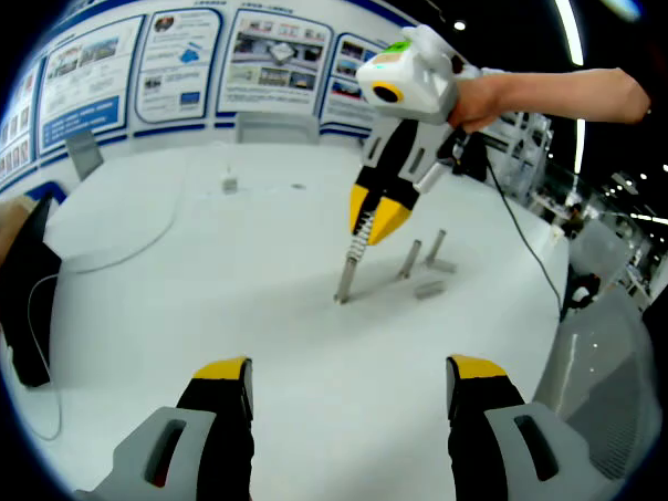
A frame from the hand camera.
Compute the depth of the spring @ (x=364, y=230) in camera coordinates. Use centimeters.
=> About 22.2 centimeters from the camera.
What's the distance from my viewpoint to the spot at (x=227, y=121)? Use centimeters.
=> It's 167.2 centimeters away.
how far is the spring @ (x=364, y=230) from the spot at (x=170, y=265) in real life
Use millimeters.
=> The distance is about 241 millimeters.
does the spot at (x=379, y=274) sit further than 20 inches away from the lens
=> Nope
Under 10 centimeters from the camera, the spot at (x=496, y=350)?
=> Nope
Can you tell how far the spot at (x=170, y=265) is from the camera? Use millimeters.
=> About 246 millimeters.
